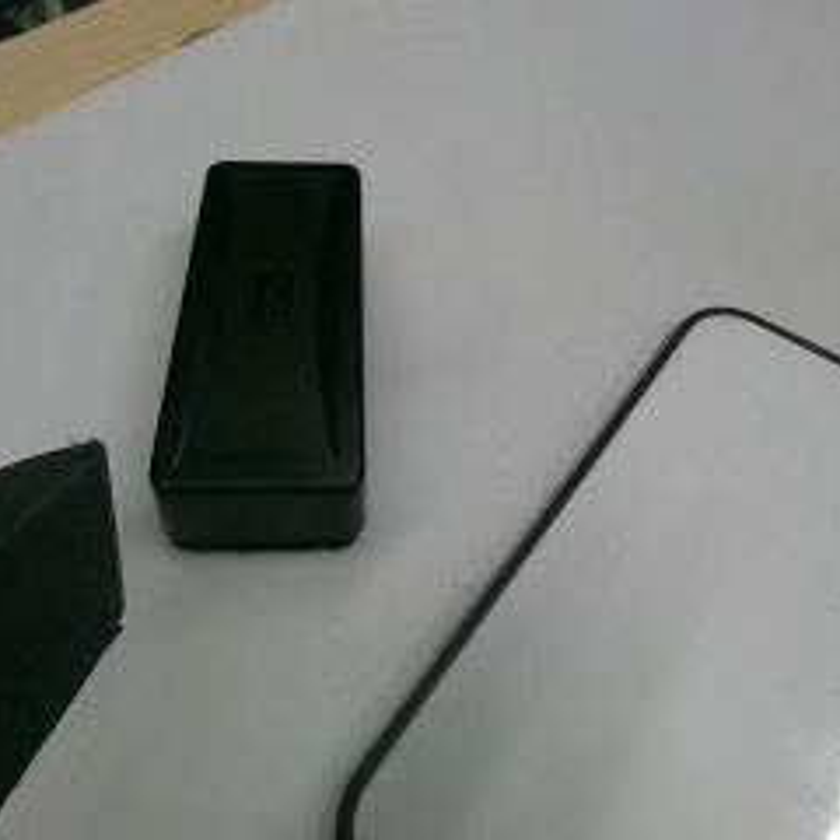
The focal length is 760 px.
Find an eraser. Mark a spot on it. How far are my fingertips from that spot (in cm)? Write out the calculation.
Where the fingertips would meet: pixel (485, 470), depth ≈ 11.4 cm
Eraser: pixel (260, 351), depth ≈ 19.6 cm
Forward = object depth - fingertip depth = 19.6 - 11.4 = 8.2 cm
Right of the fingertips ≈ -5.1 cm
Down from the fingertips ≈ -2.5 cm
Total distance = √(forward² + right² + down²) = √(8.2² + (-5.1)² + (-2.5)²) = 10.0 cm
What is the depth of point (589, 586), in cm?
19.1
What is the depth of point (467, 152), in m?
0.303
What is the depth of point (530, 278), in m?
0.263
